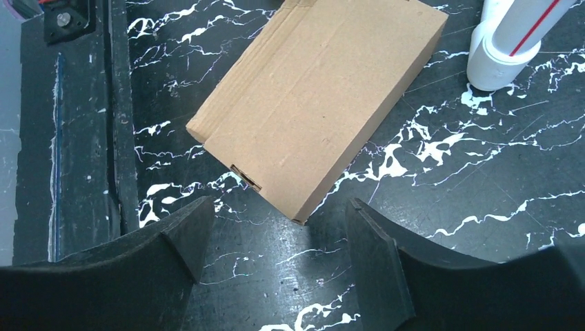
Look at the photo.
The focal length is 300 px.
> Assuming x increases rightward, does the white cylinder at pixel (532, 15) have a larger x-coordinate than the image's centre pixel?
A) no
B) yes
B) yes
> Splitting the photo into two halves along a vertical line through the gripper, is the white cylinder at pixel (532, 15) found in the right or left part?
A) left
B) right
B) right
